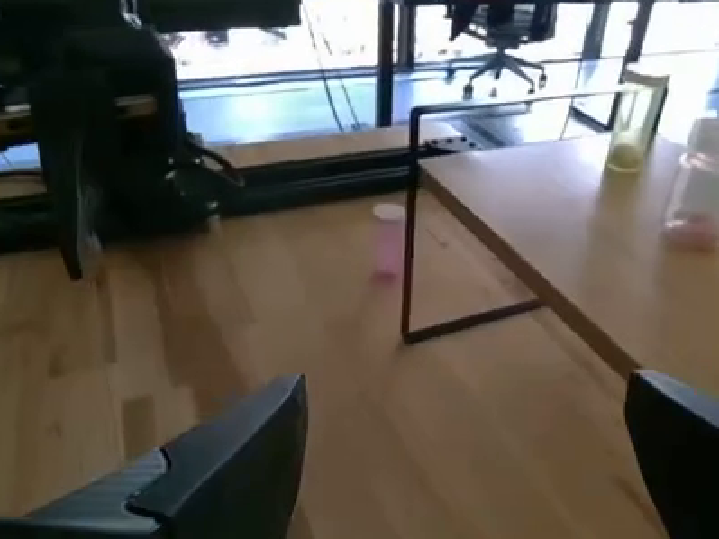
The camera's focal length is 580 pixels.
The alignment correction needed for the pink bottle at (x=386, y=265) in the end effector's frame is 2 in left and 4 in down.
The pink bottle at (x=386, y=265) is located 17 in from the end effector's fingertips.
